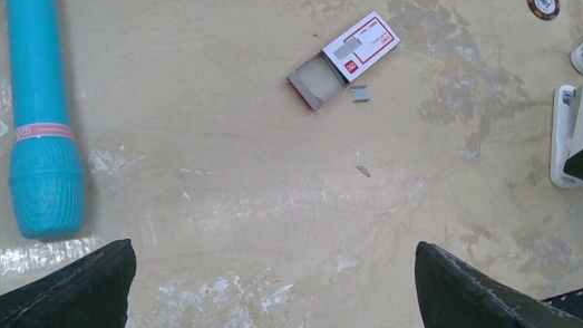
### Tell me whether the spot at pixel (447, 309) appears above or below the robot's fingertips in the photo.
below

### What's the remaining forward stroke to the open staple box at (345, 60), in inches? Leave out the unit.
10.2

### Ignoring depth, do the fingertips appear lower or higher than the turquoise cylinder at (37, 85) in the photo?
lower

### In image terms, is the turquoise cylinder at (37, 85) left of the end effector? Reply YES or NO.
YES

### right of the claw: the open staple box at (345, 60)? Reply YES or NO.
YES

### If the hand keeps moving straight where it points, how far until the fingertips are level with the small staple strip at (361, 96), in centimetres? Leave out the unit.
24.6

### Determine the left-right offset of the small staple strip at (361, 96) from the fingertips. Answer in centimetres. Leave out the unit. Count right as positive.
+6.2

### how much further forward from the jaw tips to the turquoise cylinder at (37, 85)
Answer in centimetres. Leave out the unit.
17.1

